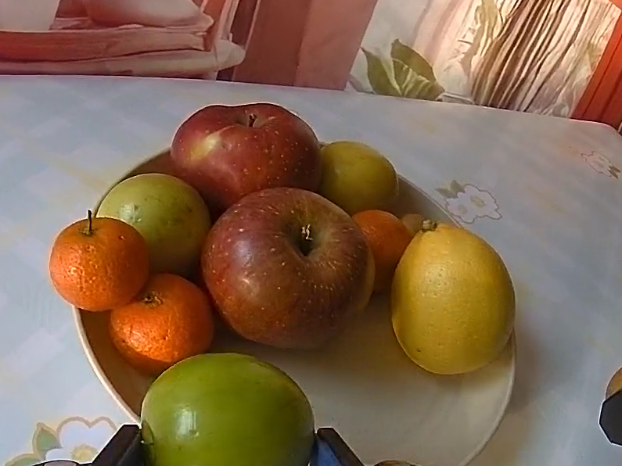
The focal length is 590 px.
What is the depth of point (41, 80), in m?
0.359
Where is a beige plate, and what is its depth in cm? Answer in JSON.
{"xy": [390, 408], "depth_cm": 23.9}
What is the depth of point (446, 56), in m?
0.524
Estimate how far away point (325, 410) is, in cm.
23.3
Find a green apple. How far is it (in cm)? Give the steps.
Position in the image: (225, 422)
Endpoints: (142, 437), (313, 437)
Size in the image = 313 − 142 = 171 px
Real size ≈ 4.1 cm
Distance from the camera = focal length × real size ÷ size in the image = 590 × 4.1 ÷ 171 = 14.1 cm
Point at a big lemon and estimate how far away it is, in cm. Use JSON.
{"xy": [451, 292], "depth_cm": 22.0}
